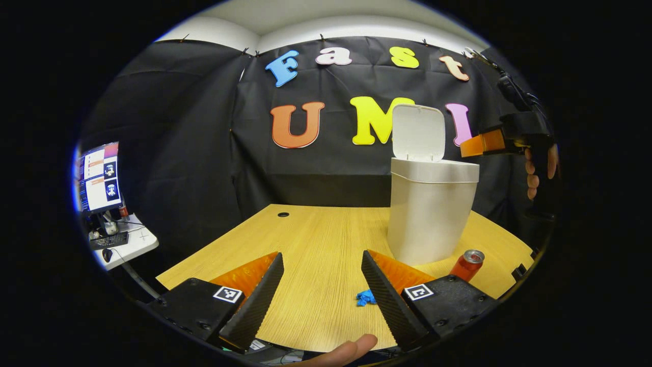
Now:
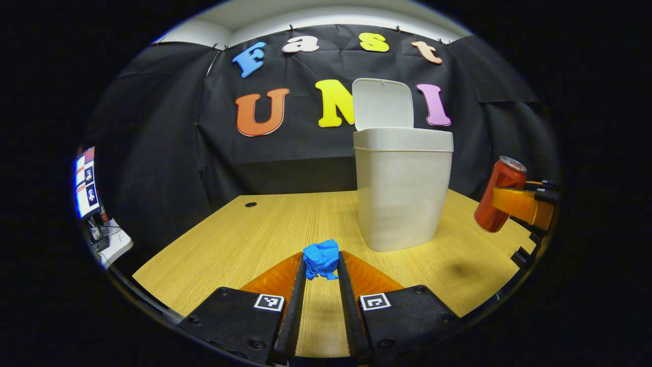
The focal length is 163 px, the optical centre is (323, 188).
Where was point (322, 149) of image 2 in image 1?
[355, 166]
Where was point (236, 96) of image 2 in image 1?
[271, 105]
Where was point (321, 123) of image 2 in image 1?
[355, 140]
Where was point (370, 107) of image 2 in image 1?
[407, 133]
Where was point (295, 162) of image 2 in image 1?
[328, 176]
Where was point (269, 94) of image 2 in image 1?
[304, 106]
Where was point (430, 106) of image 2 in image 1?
[457, 127]
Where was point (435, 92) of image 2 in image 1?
[463, 112]
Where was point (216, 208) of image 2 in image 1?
[245, 213]
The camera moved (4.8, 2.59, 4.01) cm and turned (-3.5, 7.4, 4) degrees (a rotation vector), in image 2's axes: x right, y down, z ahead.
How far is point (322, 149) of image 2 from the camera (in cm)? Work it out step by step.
In image 1: (355, 166)
Lens distortion: too large to triangulate
Estimated depth ≈ 70.6 cm
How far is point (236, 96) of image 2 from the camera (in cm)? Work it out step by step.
In image 1: (271, 105)
Lens distortion: too large to triangulate
Estimated depth ≈ 63.6 cm
